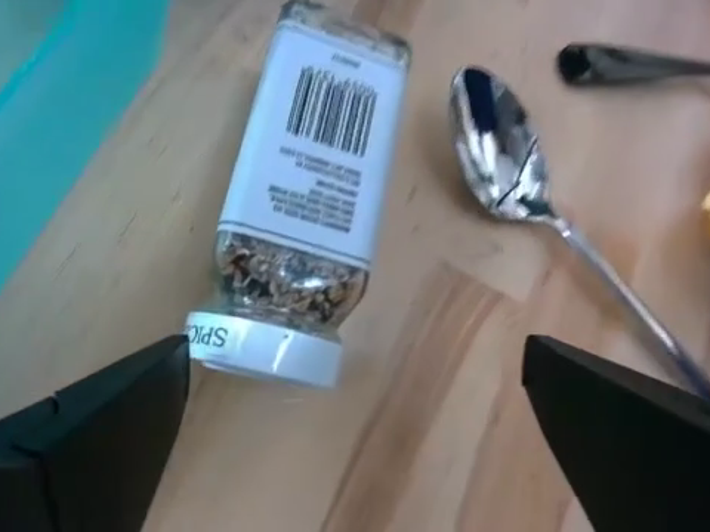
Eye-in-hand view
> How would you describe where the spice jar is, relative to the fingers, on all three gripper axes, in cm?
1.5 cm left, 2.4 cm up and 2.1 cm forward
